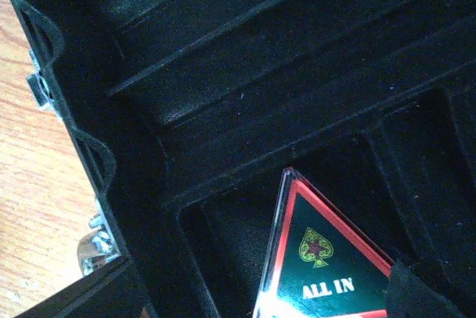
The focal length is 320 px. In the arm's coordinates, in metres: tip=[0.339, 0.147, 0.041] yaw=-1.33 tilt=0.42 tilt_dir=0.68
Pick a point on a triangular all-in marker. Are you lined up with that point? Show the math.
Triangular all-in marker: pixel (323, 283)
Going straight down, the gripper lands at: (274, 252)
Error right in the picture ≈ 0.017 m
Error up in the picture ≈ -0.009 m
Picture right, in the arm's axes = (cos(yaw), sin(yaw)) = (cos(-1.33), sin(-1.33)) = (0.238, -0.971)
Picture up, in the arm's axes = (-sin(yaw), cos(yaw)) = (0.971, 0.238)
Move = error right × picture right + error up × picture up = 0.017 × (0.238, -0.971) + (-0.009) × (0.971, 0.238) = (-0.005, -0.019) m
Target = tip + move = (0.339, 0.147) + (-0.005, -0.019) = (0.334, 0.128) m
Distance to move = √((-0.005)² + (-0.019)²) = 0.01965 m
Lined up (within 0.02 m)? 0.01965 < 0.02, so yes
